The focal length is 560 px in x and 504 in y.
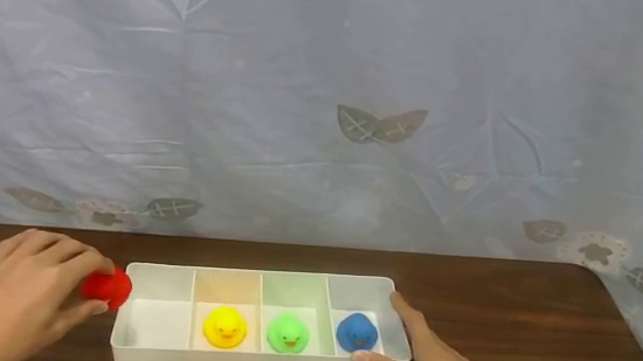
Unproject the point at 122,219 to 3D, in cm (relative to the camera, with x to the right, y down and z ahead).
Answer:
(-24.7, 5.3, 67.6)

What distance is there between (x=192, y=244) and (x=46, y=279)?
0.350 m

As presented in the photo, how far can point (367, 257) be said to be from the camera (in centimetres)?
75.2

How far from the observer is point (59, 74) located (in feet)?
1.677

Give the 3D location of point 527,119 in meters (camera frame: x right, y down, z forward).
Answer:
(0.203, -0.064, 0.611)

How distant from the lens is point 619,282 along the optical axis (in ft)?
2.493

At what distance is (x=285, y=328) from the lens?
0.588m

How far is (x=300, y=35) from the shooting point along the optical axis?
1.670 feet

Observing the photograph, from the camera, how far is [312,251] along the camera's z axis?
2.467 feet

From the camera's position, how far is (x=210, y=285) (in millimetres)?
590

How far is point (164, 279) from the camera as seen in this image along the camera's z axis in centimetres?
58.7

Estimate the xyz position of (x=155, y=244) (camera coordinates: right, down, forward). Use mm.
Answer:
(-216, 91, 710)

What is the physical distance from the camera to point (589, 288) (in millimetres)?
784
